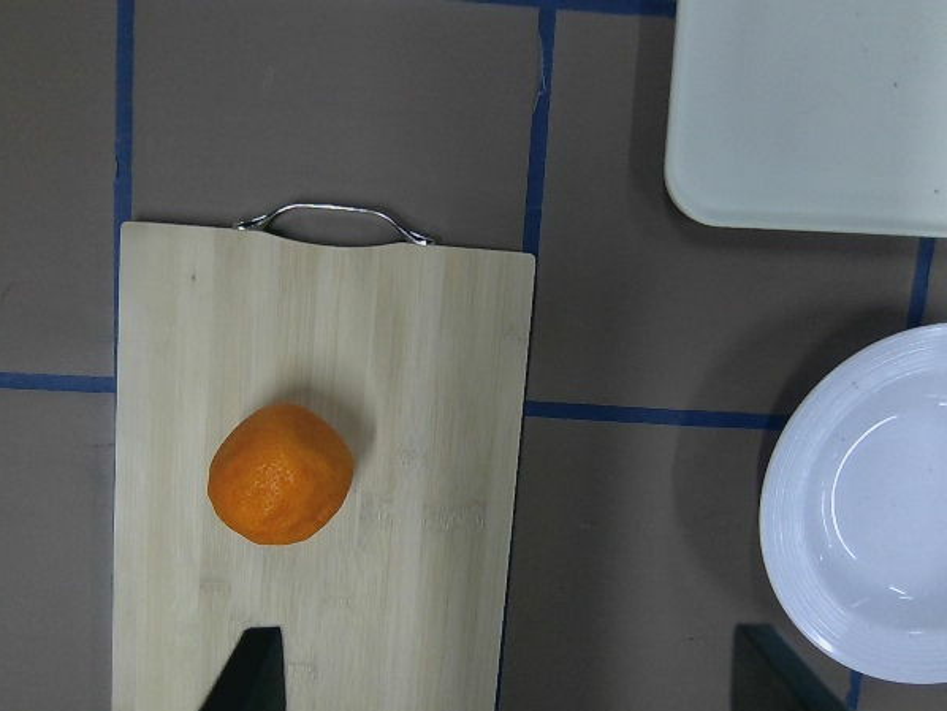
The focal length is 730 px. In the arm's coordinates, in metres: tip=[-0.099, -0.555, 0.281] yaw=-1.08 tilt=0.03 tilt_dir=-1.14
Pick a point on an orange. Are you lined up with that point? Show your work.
Orange: pixel (281, 474)
Going straight down, the gripper lands at: (455, 422)
Offset right in the picture ≈ -0.093 m
Offset up in the picture ≈ -0.014 m
Picture right, in the arm's axes = (cos(yaw), sin(yaw)) = (cos(-1.08), sin(-1.08)) = (0.471, -0.882)
Picture up, in the arm's axes = (-sin(yaw), cos(yaw)) = (0.882, 0.471)
Move = offset right × picture right + offset up × picture up = -0.093 × (0.471, -0.882) + (-0.014) × (0.882, 0.471) = (-0.056, 0.075) m
Goal = tip + move = (-0.099, -0.555) + (-0.056, 0.075) = (-0.155, -0.480) m
Distance to move = √((-0.056)² + 0.075²) = 0.094 m
Lined up (within 0.02 m)? 0.094 ≥ 0.02, so no
